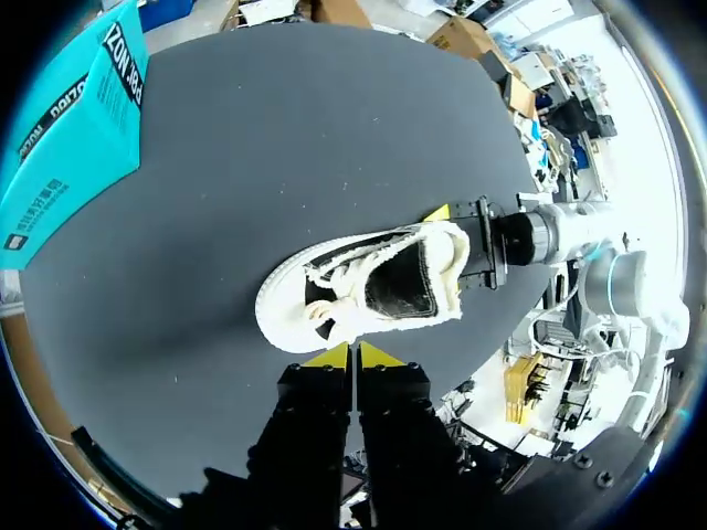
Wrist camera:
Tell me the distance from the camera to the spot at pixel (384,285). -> About 206 millimeters
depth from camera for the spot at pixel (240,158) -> About 219 millimeters
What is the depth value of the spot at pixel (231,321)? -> About 215 millimeters
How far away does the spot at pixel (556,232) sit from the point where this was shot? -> About 231 millimeters
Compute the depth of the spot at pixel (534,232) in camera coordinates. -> About 218 millimeters
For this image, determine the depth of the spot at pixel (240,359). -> About 216 millimeters
